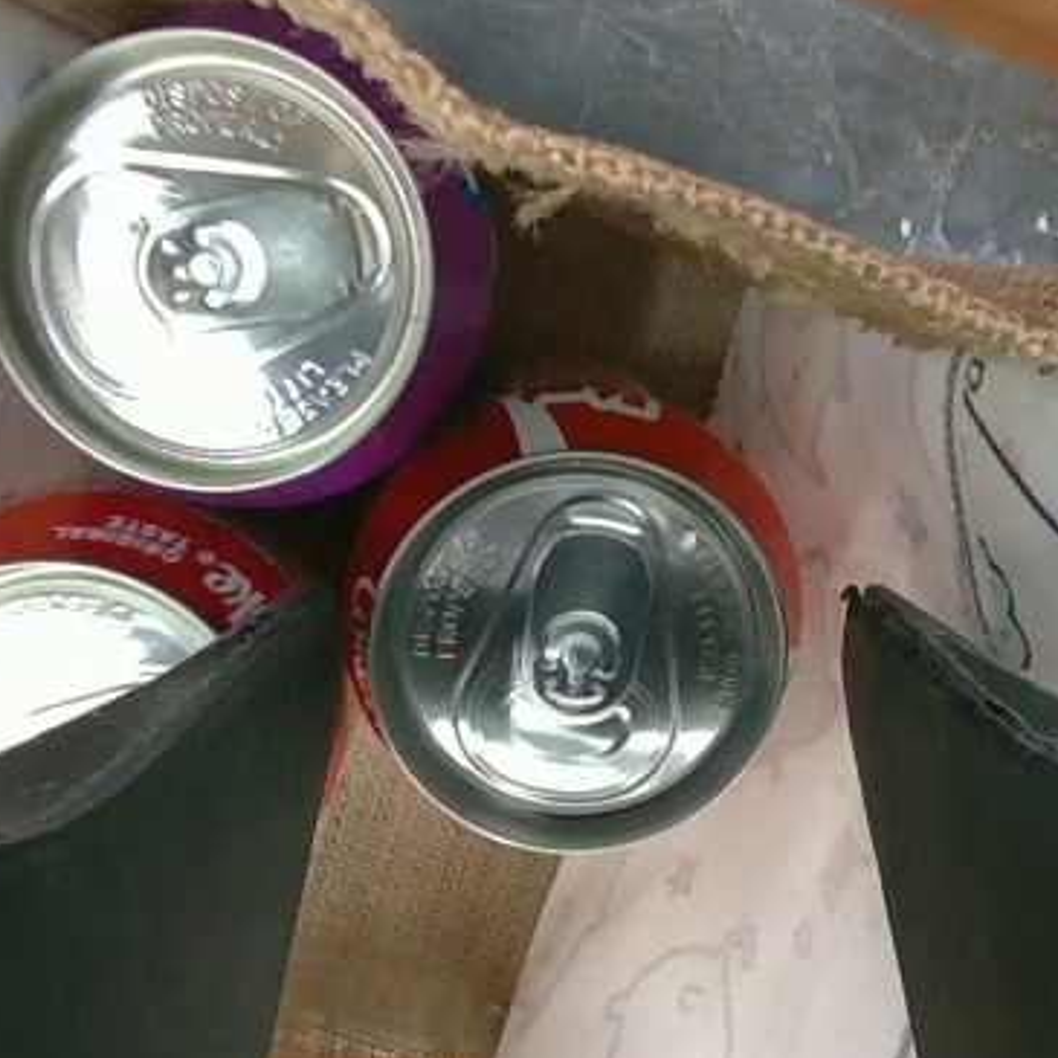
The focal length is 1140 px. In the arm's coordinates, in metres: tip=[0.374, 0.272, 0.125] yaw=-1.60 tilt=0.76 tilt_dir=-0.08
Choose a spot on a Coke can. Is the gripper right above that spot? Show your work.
Coke can: at (575, 581)
Where the gripper would land: (589, 627)
Gap right in the picture ≈ -0.002 m
Gap up in the picture ≈ 0.008 m
Picture right, in the arm's axes = (cos(yaw), sin(yaw)) = (cos(-1.60), sin(-1.60)) = (-0.029, -1.000)
Picture up, in the arm's axes = (-sin(yaw), cos(yaw)) = (1.000, -0.029)
Move = gap right · picture right + gap up · picture up = -0.002 · (-0.029, -1.000) + 0.008 · (1.000, -0.029) = (0.008, 0.002) m
New position = tip + move = (0.374, 0.272) + (0.008, 0.002) = (0.382, 0.274) m
Distance to move = √(0.008² + 0.002²) = 0.008 m
Lined up (within 0.02 m)? 0.008 < 0.02, so yes
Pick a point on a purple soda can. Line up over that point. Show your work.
Purple soda can: at (239, 294)
Where the gripper would land: (589, 627)
Gap right in the picture ≈ -0.041 m
Gap up in the picture ≈ 0.043 m
Picture right, in the arm's axes = (cos(yaw), sin(yaw)) = (cos(-1.60), sin(-1.60)) = (-0.029, -1.000)
Picture up, in the arm's axes = (-sin(yaw), cos(yaw)) = (1.000, -0.029)
Move = gap right · picture right + gap up · picture up = -0.041 · (-0.029, -1.000) + 0.043 · (1.000, -0.029) = (0.044, 0.040) m
New position = tip + move = (0.374, 0.272) + (0.044, 0.040) = (0.418, 0.312) m
Distance to move = √(0.044² + 0.040²) = 0.059 m
Lined up to begin with (within 0.02 m)? 0.059 ≥ 0.02, so no
